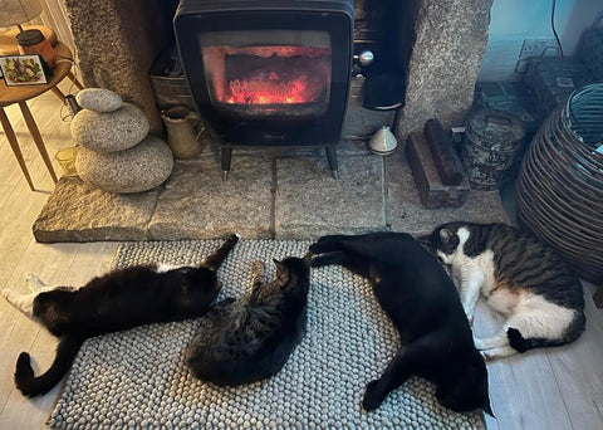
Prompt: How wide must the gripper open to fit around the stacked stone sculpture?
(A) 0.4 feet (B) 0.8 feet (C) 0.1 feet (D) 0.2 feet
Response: (B)

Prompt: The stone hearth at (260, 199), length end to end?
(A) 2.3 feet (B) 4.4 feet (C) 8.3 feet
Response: (B)

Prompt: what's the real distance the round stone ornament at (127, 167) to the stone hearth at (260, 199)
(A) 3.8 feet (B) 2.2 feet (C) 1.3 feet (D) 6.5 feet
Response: (C)

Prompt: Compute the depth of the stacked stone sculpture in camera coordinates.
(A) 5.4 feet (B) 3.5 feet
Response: (A)

